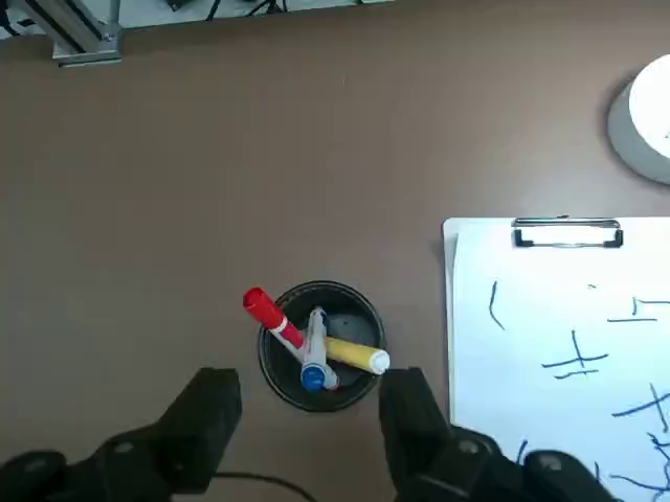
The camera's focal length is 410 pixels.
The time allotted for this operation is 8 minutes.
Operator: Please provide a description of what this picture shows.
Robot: Two dark gripper fingers extend over a brown surface on which there are a round black container of markers, a clipboard holding paper marked with blue strokes, and a white cylindrical object.
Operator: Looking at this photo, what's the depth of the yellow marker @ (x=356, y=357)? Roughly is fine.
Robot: 28 cm.
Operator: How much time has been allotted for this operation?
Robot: 8 minutes
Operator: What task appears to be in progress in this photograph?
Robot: The gripper appears to be reaching for the markers in the round container.
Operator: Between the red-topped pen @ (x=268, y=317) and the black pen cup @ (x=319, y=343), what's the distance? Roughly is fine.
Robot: 4 cm.
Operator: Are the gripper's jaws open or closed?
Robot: They are open.
